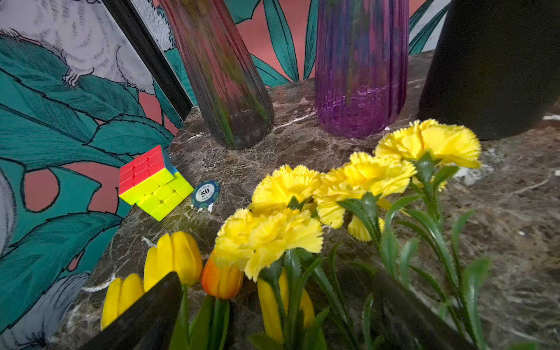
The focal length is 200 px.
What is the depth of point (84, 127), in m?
0.280
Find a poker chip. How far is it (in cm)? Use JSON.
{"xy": [205, 194], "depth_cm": 25.1}
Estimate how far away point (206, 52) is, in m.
0.214
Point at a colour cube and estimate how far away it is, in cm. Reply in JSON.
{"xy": [155, 181], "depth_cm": 22.2}
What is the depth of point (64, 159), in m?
0.255
